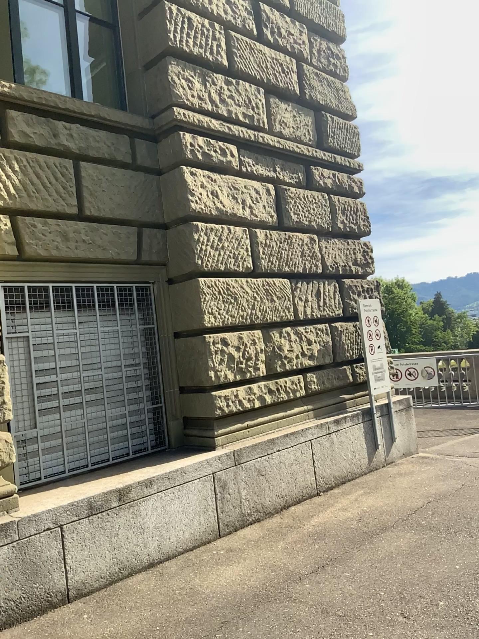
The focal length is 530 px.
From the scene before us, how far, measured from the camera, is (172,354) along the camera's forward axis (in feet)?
16.0

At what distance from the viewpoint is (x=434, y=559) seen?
11.6 ft

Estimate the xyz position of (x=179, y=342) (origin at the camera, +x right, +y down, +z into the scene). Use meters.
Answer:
(-0.53, 0.27, 4.84)

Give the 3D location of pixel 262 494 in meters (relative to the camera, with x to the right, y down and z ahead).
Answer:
(0.21, 1.60, 4.69)

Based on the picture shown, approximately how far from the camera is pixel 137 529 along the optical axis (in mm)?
3791

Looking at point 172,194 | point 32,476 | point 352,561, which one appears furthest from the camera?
point 172,194

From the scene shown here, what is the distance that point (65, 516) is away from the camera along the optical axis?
3.43 meters

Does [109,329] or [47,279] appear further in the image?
[109,329]

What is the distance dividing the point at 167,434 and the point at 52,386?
1201 millimetres

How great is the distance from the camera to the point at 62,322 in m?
4.35

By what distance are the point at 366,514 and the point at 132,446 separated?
208cm

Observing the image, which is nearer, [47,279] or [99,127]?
[47,279]

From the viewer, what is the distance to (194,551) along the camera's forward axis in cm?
399

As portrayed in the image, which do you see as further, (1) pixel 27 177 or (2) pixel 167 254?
(2) pixel 167 254

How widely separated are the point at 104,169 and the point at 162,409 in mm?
2194

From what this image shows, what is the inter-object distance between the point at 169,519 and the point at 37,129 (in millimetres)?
3155

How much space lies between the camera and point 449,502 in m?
4.55

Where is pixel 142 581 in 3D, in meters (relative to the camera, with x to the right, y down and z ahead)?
(-0.64, 1.80, 3.57)

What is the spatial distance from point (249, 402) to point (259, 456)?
51 centimetres

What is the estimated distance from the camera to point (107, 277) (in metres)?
4.55

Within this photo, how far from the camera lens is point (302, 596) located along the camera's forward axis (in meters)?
3.16

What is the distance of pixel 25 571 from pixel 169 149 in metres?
3.50

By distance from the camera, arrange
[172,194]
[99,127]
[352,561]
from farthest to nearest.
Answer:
[172,194]
[99,127]
[352,561]
